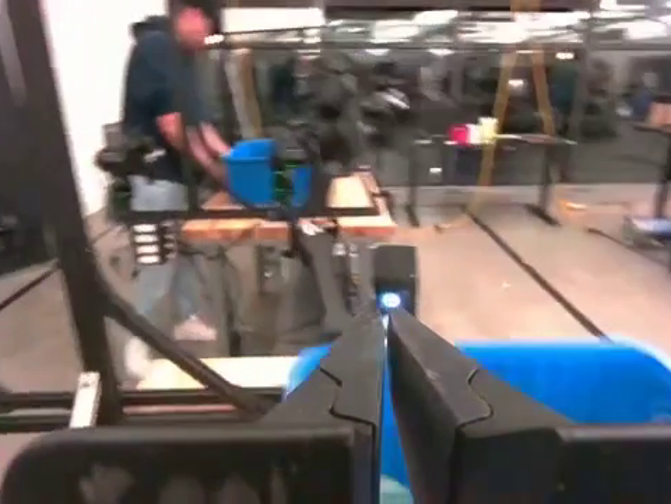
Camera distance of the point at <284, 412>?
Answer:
6.1 cm.
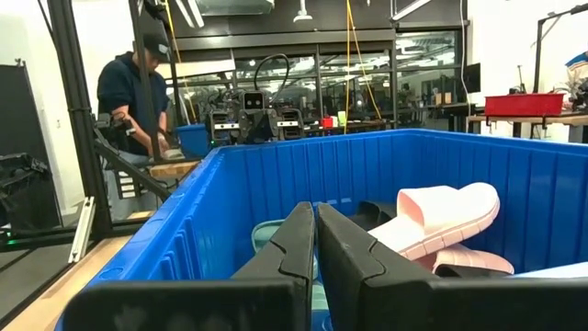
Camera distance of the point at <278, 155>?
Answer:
63.8 cm.
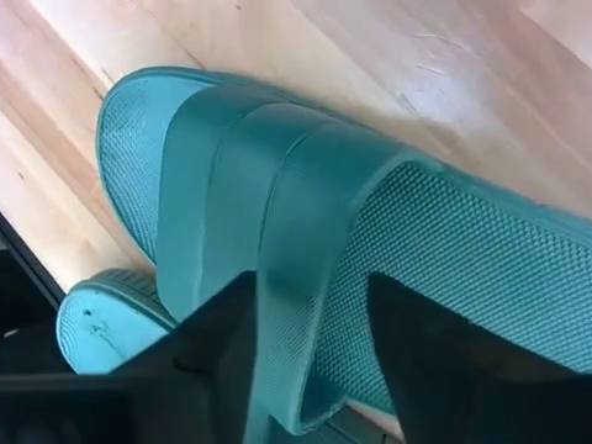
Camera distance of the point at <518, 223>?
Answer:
11.1 cm.
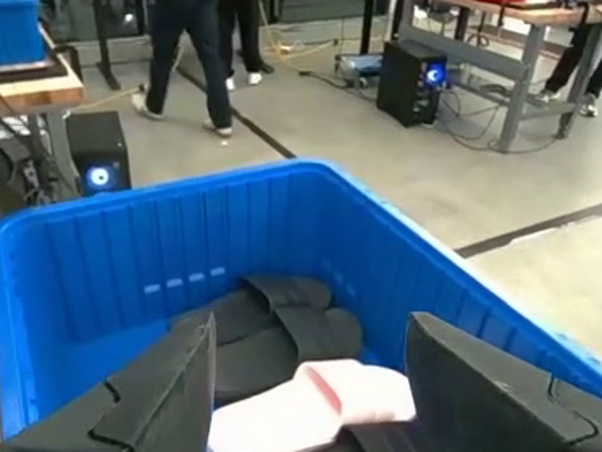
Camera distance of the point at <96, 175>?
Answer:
207.5 cm.
